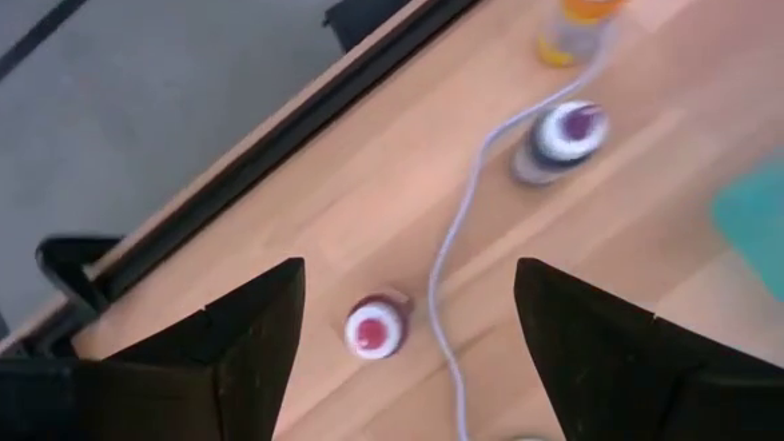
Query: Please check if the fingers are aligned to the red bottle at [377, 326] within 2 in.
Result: no
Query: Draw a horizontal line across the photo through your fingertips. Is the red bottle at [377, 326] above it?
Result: no
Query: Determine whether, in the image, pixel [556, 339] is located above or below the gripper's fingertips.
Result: below
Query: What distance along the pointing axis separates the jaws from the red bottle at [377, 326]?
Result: 10.2 cm
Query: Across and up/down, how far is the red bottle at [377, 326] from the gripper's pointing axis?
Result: 0.1 cm left and 8.7 cm down
